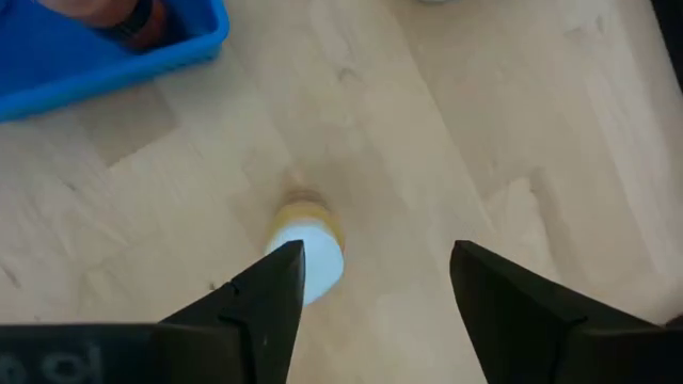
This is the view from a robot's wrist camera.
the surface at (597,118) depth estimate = 0.22 m
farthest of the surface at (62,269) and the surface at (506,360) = The surface at (62,269)
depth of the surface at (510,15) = 0.21 m
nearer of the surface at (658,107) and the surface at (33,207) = The surface at (33,207)
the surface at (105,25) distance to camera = 0.13 m
